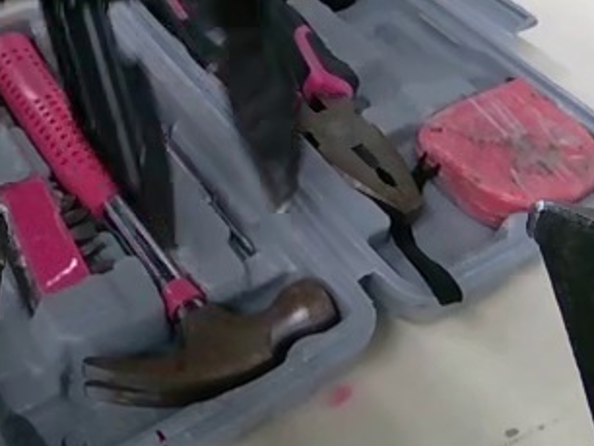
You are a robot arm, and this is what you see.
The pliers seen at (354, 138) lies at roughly 27.8 centimetres from the camera.
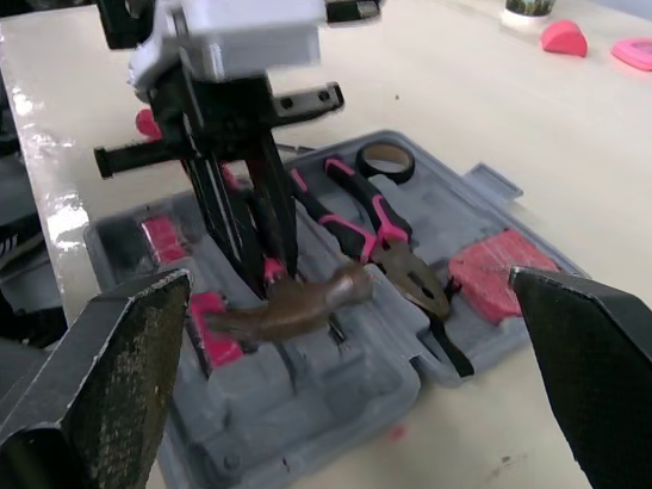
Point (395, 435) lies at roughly 22.1 centimetres from the camera.
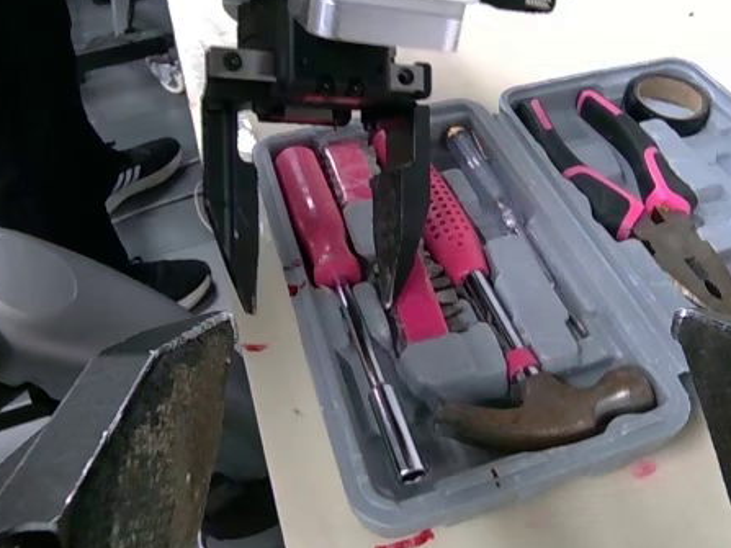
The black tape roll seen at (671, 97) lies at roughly 33.9 centimetres from the camera.
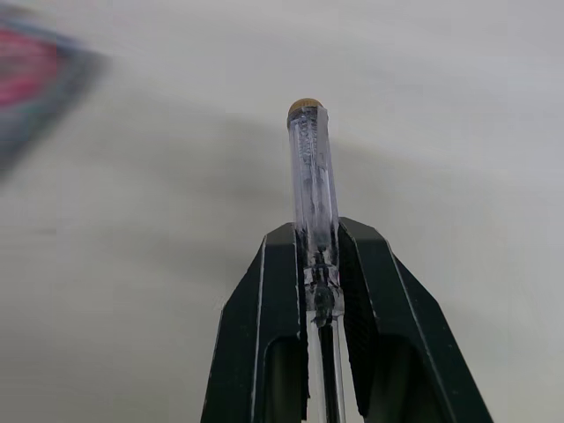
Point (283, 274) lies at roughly 6.9 centimetres from the camera.
